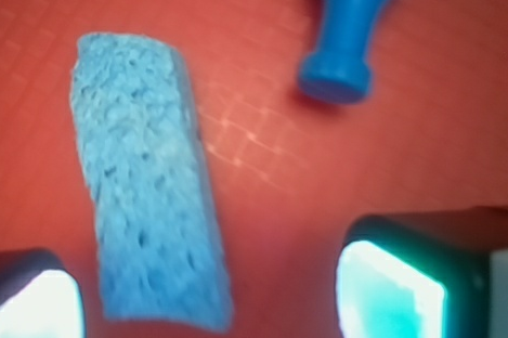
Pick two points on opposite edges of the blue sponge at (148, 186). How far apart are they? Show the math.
Actual size ~ 6.6 cm
Opposite edges: (124, 35), (170, 319)
Size in pixels = sqrt((170 - 124)**2 + (319 - 35)**2) = 288 px
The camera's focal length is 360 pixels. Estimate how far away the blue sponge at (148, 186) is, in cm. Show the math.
Depth = focal length * actual size / size in pixels = 360 * 6.6 / 288 = 8.2 cm
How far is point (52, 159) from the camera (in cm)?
10.0
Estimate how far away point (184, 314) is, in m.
0.075
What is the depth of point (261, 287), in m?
0.095
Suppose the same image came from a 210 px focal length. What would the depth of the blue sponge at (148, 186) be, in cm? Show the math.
Depth = focal length * actual size / size in pixels = 210 * 6.6 / 288 = 4.8 cm
